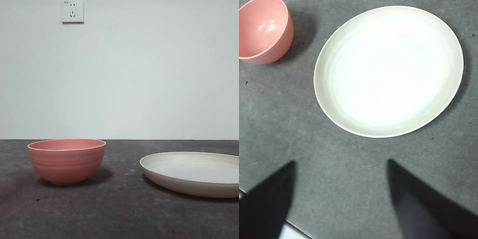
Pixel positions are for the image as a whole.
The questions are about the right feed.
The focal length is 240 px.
Please give the horizontal and the vertical move that line up the jaws with the bowl at pixel <259, 30>. Report lengths in cm. left by 14.9, up by 4.7
Should the TCP slide left or right to align with the plate at pixel <388, 70>? right
Along the gripper's pointing direction, would the bowl at pixel <259, 30> lie beyond a 70 cm advance? Write 1 for yes and 0 for no. 0
